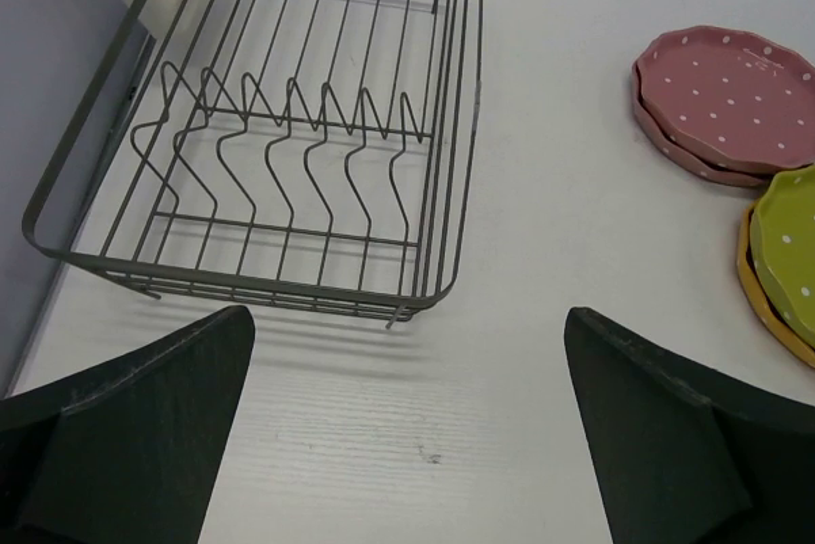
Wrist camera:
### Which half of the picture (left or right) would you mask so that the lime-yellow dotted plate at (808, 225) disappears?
Right.

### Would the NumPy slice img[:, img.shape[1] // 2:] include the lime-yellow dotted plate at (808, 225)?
Yes.

